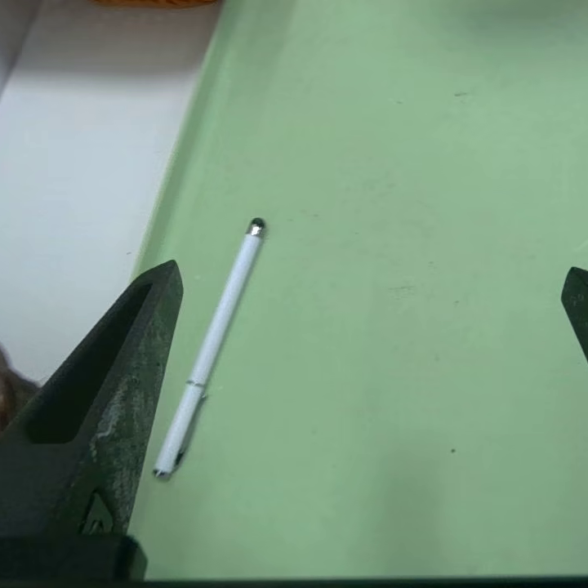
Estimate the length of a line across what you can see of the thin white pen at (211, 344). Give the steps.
Actual size ≈ 14.0 cm
Edge pixels: (162, 476), (260, 218)
Apparent size = sqrt((260 - 162)^2 + (476 - 218)^2) = 276 px
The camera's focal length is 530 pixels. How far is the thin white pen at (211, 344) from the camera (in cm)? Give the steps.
Distance from the camera = focal length * actual size / apparent size = 530 * 14.0 / 276 = 26.9 cm
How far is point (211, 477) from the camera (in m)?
0.255
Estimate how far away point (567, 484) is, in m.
0.218
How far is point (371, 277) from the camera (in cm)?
26.4
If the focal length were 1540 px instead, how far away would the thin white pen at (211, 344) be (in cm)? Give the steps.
Distance from the camera = focal length * actual size / apparent size = 1540 * 14.0 / 276 = 78.1 cm
